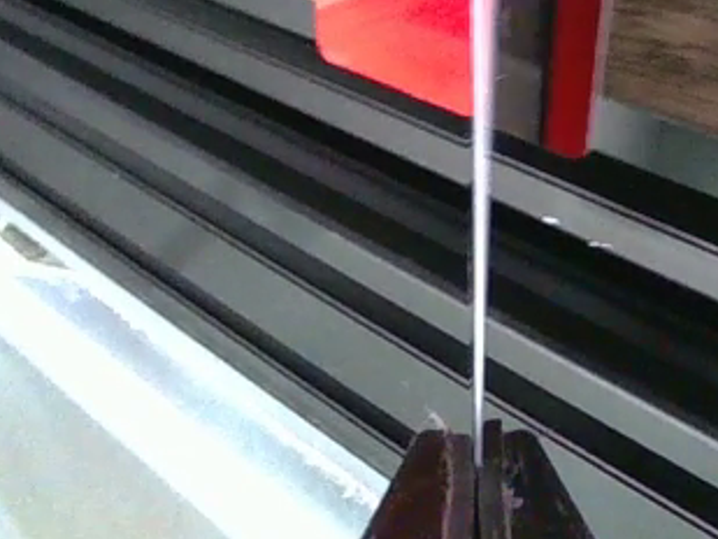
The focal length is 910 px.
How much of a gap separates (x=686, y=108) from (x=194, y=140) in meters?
0.117

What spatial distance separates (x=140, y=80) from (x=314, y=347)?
75 millimetres

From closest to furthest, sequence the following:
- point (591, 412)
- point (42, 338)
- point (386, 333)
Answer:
point (591, 412)
point (386, 333)
point (42, 338)

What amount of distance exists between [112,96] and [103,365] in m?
0.106

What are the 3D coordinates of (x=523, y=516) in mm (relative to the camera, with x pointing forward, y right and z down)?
(75, 13, 20)

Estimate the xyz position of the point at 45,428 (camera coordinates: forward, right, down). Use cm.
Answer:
(37.2, -11.9, 6.0)

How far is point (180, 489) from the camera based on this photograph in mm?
296

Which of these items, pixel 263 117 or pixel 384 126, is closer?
pixel 384 126

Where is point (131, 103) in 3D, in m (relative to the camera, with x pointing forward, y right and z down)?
(0.212, -0.052, -0.039)

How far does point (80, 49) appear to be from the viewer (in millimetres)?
227

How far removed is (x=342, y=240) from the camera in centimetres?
17.2

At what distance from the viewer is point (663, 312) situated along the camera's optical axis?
14.3 centimetres

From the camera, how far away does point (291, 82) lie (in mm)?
170

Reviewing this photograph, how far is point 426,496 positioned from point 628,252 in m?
0.073

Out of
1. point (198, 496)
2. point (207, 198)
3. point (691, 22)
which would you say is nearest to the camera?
point (691, 22)

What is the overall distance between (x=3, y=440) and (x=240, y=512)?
0.201m

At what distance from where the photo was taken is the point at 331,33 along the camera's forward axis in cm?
14.8

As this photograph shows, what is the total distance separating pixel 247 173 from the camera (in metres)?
0.188

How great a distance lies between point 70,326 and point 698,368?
0.705ft

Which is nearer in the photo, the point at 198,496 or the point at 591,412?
the point at 591,412

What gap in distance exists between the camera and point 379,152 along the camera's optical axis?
172mm

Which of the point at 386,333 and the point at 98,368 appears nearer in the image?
the point at 386,333

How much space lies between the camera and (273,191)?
183 mm
